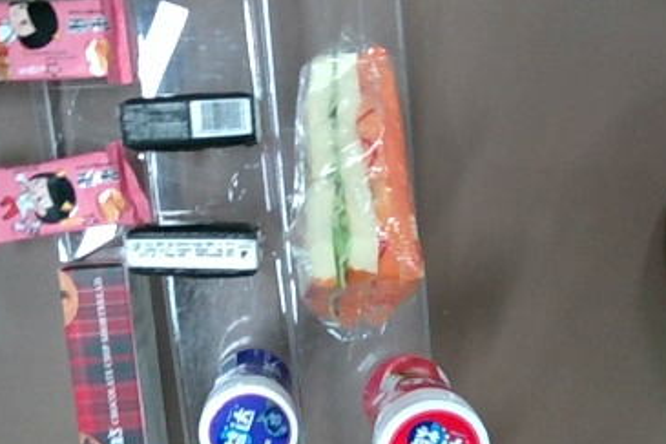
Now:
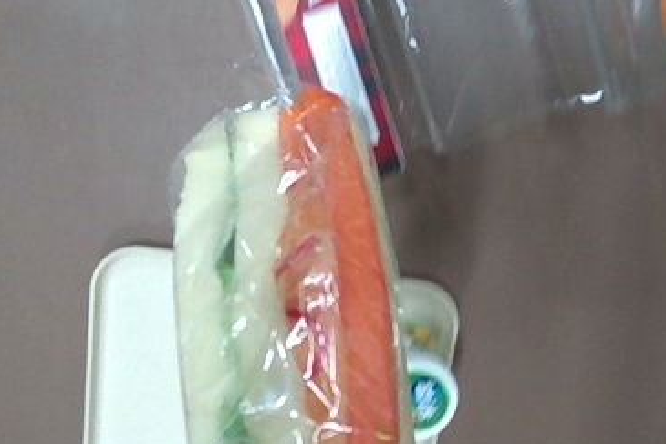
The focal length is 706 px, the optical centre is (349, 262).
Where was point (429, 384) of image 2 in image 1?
out of view
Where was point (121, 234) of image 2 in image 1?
out of view
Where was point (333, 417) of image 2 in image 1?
out of view
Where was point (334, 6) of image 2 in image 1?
out of view
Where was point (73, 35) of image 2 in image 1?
out of view
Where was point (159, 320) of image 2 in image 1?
out of view
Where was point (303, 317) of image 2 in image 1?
out of view
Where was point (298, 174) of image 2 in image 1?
out of view
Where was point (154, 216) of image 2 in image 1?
out of view
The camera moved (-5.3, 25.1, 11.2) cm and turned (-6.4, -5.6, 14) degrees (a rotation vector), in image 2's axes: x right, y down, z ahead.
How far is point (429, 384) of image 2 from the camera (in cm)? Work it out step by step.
In image 1: out of view, so can't triangulate
Estimated depth ≈ 44.8 cm
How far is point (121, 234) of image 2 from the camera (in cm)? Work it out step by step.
In image 1: out of view, so can't triangulate
Estimated depth ≈ 50.4 cm
